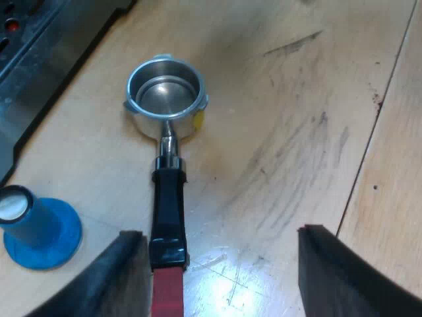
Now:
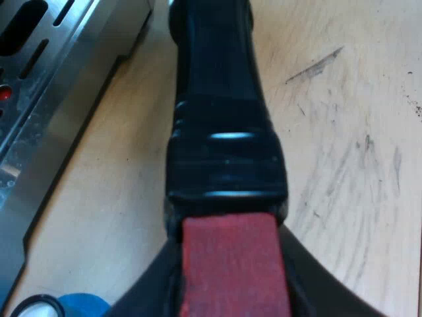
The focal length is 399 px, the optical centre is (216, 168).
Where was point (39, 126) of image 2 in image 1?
[37, 57]
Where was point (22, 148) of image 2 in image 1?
[21, 74]
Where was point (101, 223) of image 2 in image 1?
[80, 148]
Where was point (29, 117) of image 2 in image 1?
[30, 48]
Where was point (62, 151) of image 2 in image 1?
[56, 82]
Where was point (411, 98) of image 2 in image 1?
[371, 86]
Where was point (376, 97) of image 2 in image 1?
[340, 80]
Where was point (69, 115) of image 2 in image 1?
[65, 52]
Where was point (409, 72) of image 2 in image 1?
[377, 63]
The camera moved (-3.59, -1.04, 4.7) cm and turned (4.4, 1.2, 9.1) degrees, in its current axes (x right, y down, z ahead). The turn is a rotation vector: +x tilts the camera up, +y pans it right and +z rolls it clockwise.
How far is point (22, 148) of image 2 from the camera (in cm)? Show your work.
Same point in image 1: (21, 74)
Lens distortion: small
Corrected for the turn = (21, 74) rotated by (-4.4, -1.2, -9.1) degrees = (3, 137)
Disparity in x = 3 - 22 = -19 px
Pixels from centre = 3 - 216 = -213 px
Depth = (focal length * move right - pixels from centre * move ahead) / disparity = (399 * (-3.59) - (-213) * 4.7) / (-19) = (-1432.41 - (-1001.1)) / (-19) = -431.31 / (-19) = 22.7 cm
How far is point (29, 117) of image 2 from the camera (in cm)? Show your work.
Same point in image 1: (30, 48)
Lens distortion: small
Corrected for the turn = (30, 48) rotated by (-4.4, -1.2, -9.1) degrees = (9, 111)
Disparity in x = 9 - 29 = -20 px
Pixels from centre = 9 - 216 = -207 px
Depth = (focal length * move right - pixels from centre * move ahead) / disparity = (399 * (-3.59) - (-207) * 4.7) / (-20) = (-1432.41 - (-972.9)) / (-20) = -459.51 / (-20) = 23.0 cm
